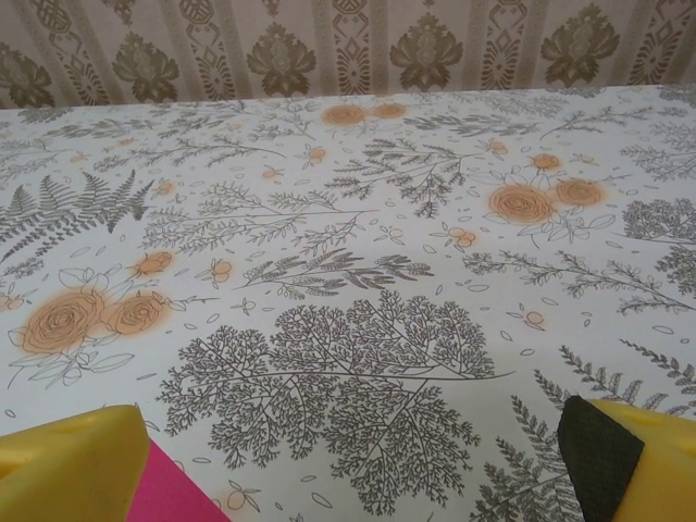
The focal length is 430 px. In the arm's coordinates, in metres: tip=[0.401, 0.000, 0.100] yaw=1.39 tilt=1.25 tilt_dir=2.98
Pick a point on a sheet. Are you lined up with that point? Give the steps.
Sheet: pixel (174, 495)
Where the gripper would land if lowered straight down: below the picture
Offset right in the picture ≈ -0.078 m
Offset up in the picture ≈ 0.014 m
Picture right, in the arm's axes = (cos(yaw), sin(yaw)) = (cos(1.39), sin(1.39)) = (0.180, 0.984)
Picture up, in the arm's axes = (-sin(yaw), cos(yaw)) = (-0.984, 0.180)
Move = offset right · picture right + offset up · picture up = -0.078 · (0.180, 0.984) + 0.014 · (-0.984, 0.180) = (-0.028, -0.074) m
Goal = tip + move = (0.401, 0.000) + (-0.028, -0.074) = (0.373, -0.074) m
Length of the move = √((-0.028)² + (-0.074)²) = 0.079 m
Lined up (within 0.02 m)? 0.079 ≥ 0.02, so no
